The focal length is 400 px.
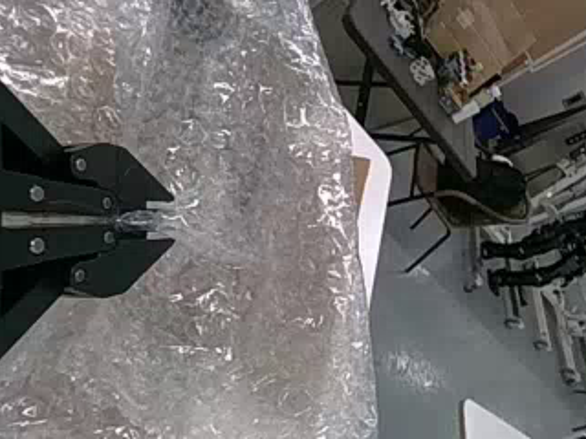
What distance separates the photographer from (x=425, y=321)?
7.446 ft

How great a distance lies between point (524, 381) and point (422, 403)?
4.761 ft

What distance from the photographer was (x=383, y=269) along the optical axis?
2187mm

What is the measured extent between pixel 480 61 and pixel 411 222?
1164 millimetres

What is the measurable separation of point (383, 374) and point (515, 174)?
1.193 m

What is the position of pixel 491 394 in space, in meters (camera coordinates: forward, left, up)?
(2.464, -1.295, -1.143)

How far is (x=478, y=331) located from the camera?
2.655 metres

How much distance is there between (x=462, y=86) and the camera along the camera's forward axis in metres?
1.486

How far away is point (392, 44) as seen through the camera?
4.372ft

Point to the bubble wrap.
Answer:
[260, 238]

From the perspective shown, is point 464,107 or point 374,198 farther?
point 464,107

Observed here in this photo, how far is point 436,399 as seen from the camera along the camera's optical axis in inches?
81.27

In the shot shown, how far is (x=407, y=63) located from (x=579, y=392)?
152.19 inches

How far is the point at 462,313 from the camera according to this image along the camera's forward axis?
2604mm

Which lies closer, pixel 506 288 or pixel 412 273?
pixel 412 273

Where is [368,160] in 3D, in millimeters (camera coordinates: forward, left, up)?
(792, -155, 120)

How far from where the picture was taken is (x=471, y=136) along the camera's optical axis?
161.1 centimetres

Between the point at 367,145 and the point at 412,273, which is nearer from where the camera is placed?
the point at 367,145
